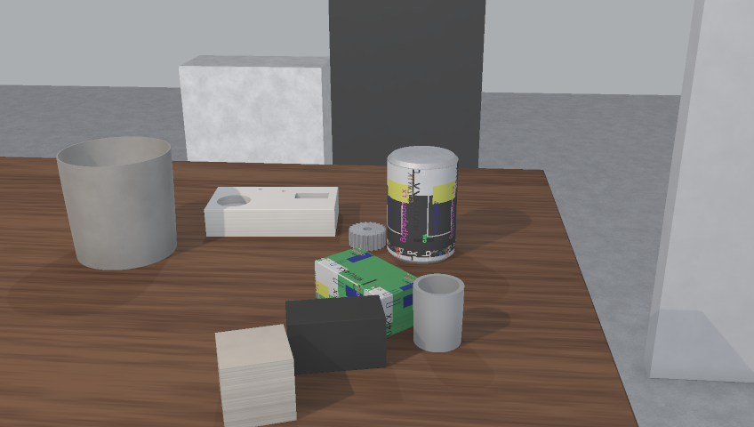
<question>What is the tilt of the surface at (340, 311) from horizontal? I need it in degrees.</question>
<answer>0 deg</answer>
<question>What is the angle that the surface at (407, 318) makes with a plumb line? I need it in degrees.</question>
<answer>0 deg</answer>
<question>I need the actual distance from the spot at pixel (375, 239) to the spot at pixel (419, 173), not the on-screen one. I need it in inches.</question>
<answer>4.2 inches</answer>
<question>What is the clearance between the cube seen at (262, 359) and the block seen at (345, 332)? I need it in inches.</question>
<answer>0.3 inches</answer>
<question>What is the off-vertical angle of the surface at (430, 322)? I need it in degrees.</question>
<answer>1 deg</answer>
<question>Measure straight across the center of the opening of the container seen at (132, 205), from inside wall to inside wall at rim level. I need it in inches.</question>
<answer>4.4 inches</answer>
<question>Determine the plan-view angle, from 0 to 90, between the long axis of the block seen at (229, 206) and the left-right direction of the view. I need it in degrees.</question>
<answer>0 deg</answer>
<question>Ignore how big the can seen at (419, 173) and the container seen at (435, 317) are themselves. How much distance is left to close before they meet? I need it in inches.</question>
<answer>5.1 inches</answer>
